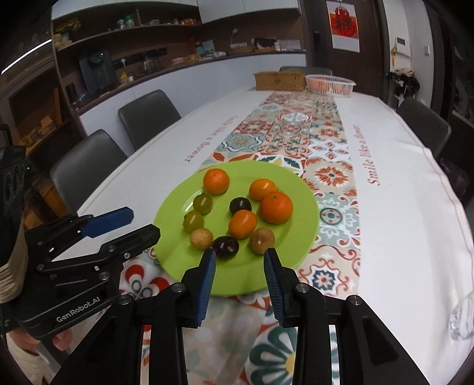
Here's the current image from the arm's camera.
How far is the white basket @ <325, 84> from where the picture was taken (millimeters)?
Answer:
657 millimeters.
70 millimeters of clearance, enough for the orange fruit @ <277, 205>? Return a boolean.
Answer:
True
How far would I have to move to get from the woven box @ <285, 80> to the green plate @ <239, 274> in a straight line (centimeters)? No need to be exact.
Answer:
91 centimeters.
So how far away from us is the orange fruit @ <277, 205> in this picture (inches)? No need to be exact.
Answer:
8 inches.
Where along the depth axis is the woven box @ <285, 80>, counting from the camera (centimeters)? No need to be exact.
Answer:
74 centimeters.
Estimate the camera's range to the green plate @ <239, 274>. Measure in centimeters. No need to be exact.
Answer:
18 centimeters.
